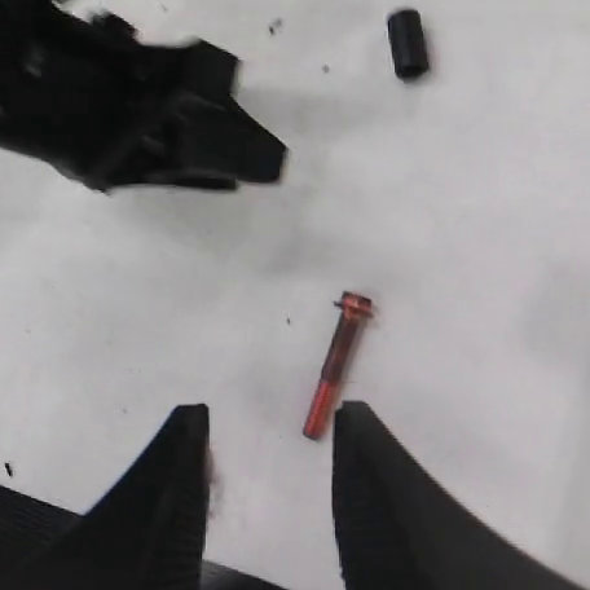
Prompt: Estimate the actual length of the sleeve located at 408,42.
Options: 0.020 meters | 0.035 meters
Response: 0.035 meters

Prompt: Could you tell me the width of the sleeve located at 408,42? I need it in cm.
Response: 1.7 centimeters

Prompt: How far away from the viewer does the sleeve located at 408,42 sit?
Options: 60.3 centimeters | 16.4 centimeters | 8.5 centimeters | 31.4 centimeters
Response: 31.4 centimeters

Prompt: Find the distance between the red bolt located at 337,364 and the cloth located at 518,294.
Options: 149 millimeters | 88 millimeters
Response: 88 millimeters

